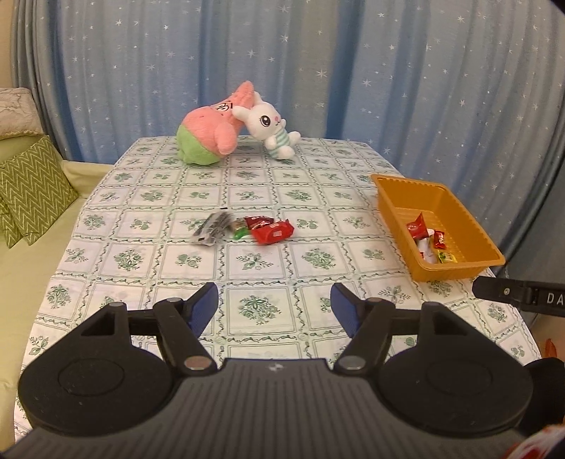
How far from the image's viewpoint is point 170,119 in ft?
3.022

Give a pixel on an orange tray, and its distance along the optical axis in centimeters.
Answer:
(406,182), 52.4 centimeters

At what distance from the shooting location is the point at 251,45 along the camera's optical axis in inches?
29.16

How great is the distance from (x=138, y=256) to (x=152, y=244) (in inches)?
1.31

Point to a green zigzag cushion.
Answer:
(32,191)

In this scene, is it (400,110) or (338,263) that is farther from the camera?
(400,110)

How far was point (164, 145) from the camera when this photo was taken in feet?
2.327

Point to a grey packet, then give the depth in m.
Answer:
[212, 230], 0.397 m

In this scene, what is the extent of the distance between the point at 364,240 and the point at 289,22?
74.9 centimetres

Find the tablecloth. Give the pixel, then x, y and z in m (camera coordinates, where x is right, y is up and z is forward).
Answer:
[258,261], at (-0.026, -0.058, 0.393)

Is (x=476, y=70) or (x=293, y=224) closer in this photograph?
(x=293, y=224)

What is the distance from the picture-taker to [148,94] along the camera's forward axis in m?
0.855

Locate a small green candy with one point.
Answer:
[240, 233]

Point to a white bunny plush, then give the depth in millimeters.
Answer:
(268,127), 608 millimeters

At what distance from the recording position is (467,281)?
37.9 centimetres

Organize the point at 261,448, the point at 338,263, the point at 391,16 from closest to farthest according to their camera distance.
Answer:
the point at 261,448 → the point at 338,263 → the point at 391,16

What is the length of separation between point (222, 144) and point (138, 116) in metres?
0.653

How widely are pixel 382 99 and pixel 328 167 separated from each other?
400 mm

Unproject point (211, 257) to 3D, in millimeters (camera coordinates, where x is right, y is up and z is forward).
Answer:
(-97, -52, 390)

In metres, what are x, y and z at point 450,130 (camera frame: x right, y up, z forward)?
(0.665, 0.352, 0.799)

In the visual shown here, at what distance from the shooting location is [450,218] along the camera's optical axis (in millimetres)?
494

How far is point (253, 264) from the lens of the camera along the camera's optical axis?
38.9 centimetres

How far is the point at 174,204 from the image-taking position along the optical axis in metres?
0.479
